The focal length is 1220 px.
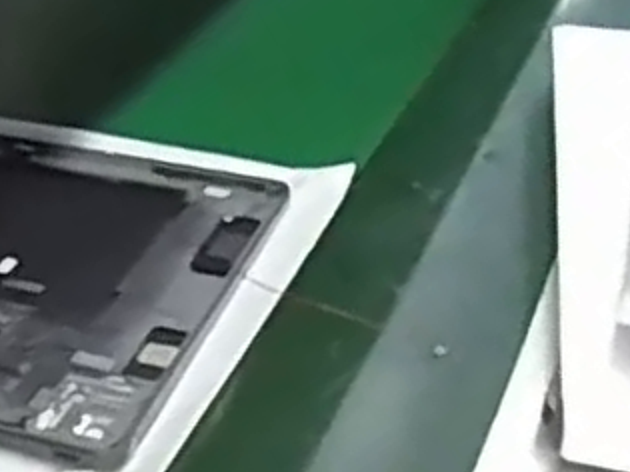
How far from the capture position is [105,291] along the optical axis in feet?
1.495

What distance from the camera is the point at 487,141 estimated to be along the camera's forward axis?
53.1 cm

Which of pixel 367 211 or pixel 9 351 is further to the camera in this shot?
pixel 367 211

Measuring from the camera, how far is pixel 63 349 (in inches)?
16.76

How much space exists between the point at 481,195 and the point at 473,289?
64 mm

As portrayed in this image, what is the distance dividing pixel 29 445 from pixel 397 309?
0.138m

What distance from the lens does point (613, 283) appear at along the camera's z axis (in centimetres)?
40.7

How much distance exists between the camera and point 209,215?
1.626 ft

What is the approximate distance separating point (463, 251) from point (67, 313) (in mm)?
150

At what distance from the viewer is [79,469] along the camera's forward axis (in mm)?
382

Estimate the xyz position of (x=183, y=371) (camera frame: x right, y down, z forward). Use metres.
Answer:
(-0.045, 0.046, 0.415)

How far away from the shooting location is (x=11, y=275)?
0.468 meters

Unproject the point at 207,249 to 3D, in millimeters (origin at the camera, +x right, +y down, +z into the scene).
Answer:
(-42, 5, 472)

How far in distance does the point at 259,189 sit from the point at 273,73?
10.58 inches

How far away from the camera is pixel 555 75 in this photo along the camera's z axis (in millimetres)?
549

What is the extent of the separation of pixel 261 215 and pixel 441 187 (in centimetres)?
7.6

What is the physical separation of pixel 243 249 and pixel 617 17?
22.1 cm

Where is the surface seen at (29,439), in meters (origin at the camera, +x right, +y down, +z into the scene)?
(-0.091, 0.065, 0.388)

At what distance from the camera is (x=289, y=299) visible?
435 mm

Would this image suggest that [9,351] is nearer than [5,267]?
Yes
